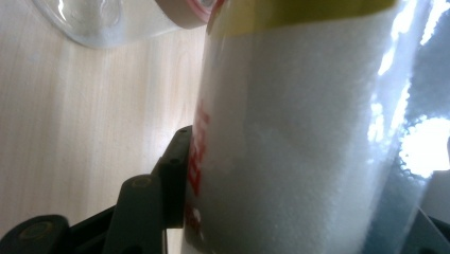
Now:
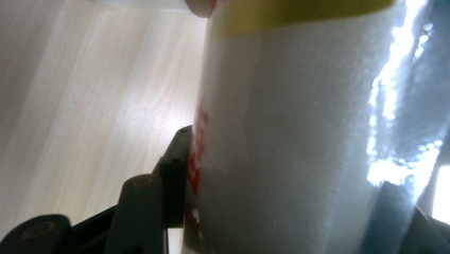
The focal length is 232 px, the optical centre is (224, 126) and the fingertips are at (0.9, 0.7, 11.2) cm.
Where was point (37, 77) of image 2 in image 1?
[63, 128]
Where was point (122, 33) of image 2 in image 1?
[127, 70]
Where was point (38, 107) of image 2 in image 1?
[70, 154]
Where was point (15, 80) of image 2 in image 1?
[46, 136]
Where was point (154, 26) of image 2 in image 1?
[154, 56]
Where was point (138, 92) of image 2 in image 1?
[156, 120]
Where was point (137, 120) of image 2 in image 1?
[162, 146]
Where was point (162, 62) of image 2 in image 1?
[171, 87]
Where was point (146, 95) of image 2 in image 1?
[165, 121]
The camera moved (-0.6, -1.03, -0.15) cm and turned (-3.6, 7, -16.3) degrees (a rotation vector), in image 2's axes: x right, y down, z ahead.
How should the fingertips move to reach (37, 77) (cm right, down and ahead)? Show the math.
Match in image 1: (63, 128)
Lens distortion: small
With the camera's turn undone = (63, 128) rotated by (3.6, -7, 16.3) degrees = (25, 59)
Parallax in y = 59 - 77 = -18 px
Pixels from centre = 59 - 126 = -67 px
Depth = (focal length * move down - pixels from centre * move ahead) / parallax = (232 * (-1.03) - (-67) * (-0.15)) / (-18) = (-238.96 - 10.05) / (-18) = -249.01 / (-18) = 13.8 cm
Right of the camera: about -11.3 cm
Down from the camera: about -3.0 cm
From the fingertips = (right, down, depth) - fingertips = (-11.3, -3.0, 13.8) - (0.9, 0.7, 11.2) = (-12.2, -3.7, 2.6) cm
Would the fingertips close on that exact spot? no
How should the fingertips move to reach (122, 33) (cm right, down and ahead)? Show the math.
Match in image 1: (127, 70)
Lens distortion: small
With the camera's turn undone = (127, 70) rotated by (3.6, -7, 16.3) degrees = (113, 19)
Parallax in y = 19 - 33 = -14 px
Pixels from centre = 19 - 126 = -107 px
Depth = (focal length * move down - pixels from centre * move ahead) / parallax = (232 * (-1.03) - (-107) * (-0.15)) / (-14) = (-238.96 - 16.05) / (-14) = -255.01 / (-14) = 18.2 cm
Right of the camera = (x - centre x) * depth / focal length = (122 - 224) * 18.2 / 232 = -8.0 cm
Down from the camera = (y - centre y) * depth / focal length = (33 - 126) * 18.2 / 232 = -7.3 cm
From the fingertips = (right, down, depth) - fingertips = (-8.0, -7.3, 18.2) - (0.9, 0.7, 11.2) = (-8.9, -8.0, 7.0) cm
Would the fingertips close on that exact spot? no
